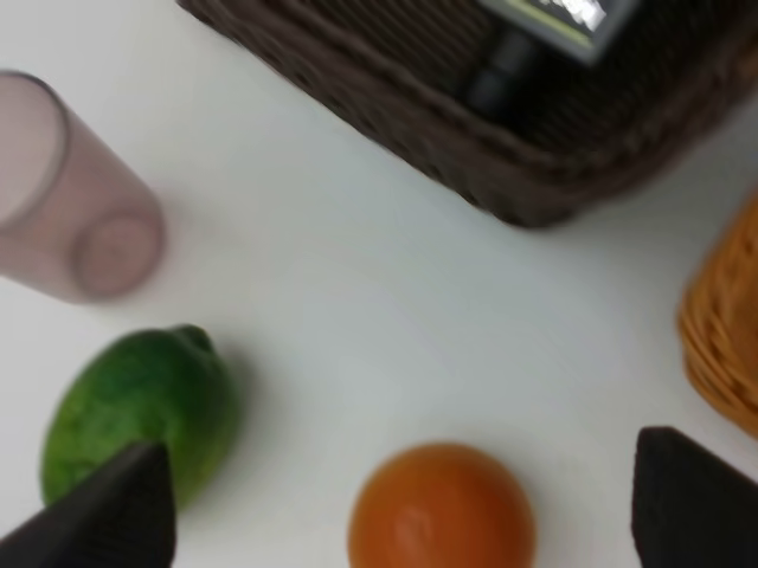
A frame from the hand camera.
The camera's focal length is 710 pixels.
Measured horizontally, which is nearer the right border of the photo: the peach-like fruit at <442, 508> or the cup at <59, 188>?
the peach-like fruit

Reading the picture as a north-up map, is the peach-like fruit at <442, 508> further north than the cup at <59, 188>?
no

To grab the peach-like fruit at <442, 508> from the side while staying clear of the cup at <59, 188>, approach from its right or left side, camera's view?
right

Suppose the photo is turned upside down. Does the cup at <59, 188> end up nearer the bottom than the green fruit at <130, 410>?
yes

In standard image coordinates, is the x value of the green fruit at <130, 410> less than half the image width?
yes

Reading the image from its top edge downward, does the peach-like fruit at <442, 508> come after the green fruit at <130, 410>?
yes

